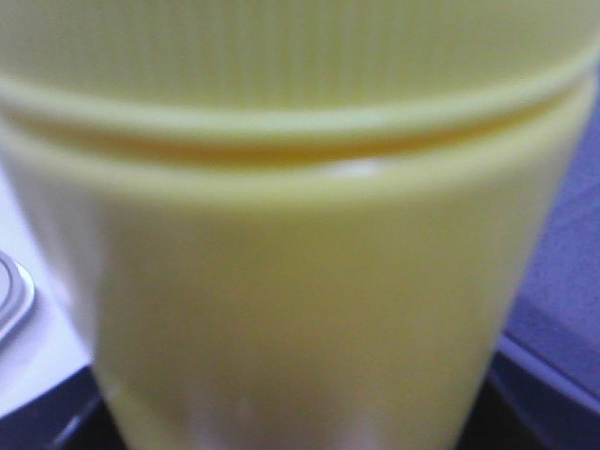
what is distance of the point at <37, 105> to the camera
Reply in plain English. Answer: Its depth is about 11.9 centimetres.
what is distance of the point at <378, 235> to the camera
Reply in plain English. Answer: Its depth is about 8.6 centimetres.
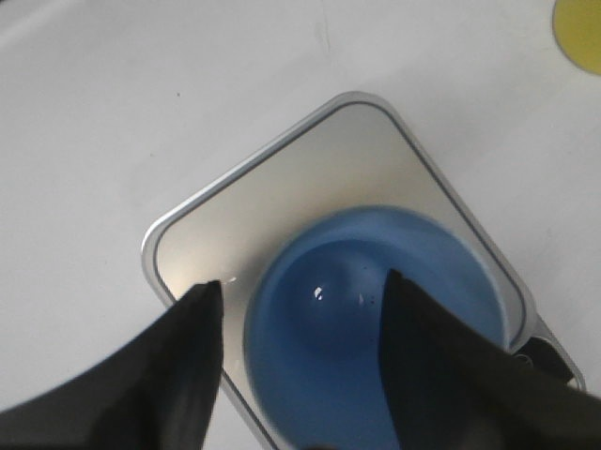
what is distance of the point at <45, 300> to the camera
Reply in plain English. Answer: Its depth is about 23.8 centimetres.
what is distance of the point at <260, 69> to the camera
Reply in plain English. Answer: Its depth is about 25.7 centimetres.
